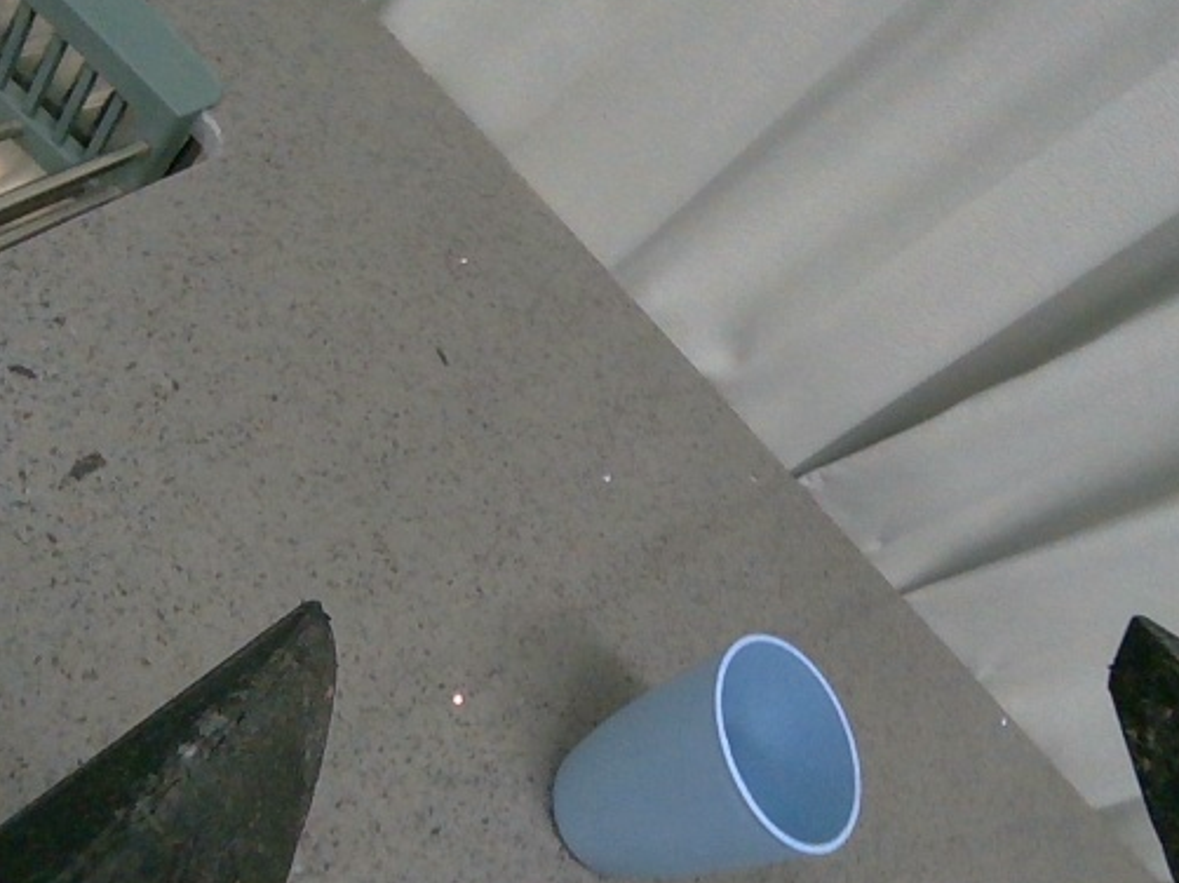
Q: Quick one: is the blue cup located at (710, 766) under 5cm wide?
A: no
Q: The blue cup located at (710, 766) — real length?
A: 11.9cm
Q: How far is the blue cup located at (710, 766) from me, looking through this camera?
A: 30.8cm
